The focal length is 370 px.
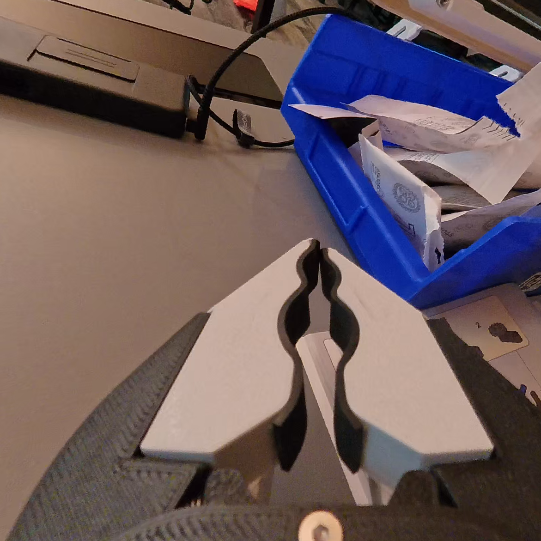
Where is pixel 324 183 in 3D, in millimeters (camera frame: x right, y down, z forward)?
(41, -60, 260)

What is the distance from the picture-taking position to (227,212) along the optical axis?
256mm

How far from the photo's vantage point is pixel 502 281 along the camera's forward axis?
23.1cm

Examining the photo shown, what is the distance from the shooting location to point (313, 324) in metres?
0.214

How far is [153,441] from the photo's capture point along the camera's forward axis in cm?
6.9

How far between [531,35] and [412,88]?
0.374 feet

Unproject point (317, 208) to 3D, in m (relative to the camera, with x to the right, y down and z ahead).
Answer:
(0.040, -0.048, 0.289)

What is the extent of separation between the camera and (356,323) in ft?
0.301

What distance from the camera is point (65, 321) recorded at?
7.02 inches

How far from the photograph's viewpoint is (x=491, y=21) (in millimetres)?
275

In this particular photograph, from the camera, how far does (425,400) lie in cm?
6.9

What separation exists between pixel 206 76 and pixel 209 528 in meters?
0.391

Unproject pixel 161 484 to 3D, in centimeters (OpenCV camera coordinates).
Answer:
(-1.7, 3.4, 6.2)

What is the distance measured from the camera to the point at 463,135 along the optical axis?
0.209 m
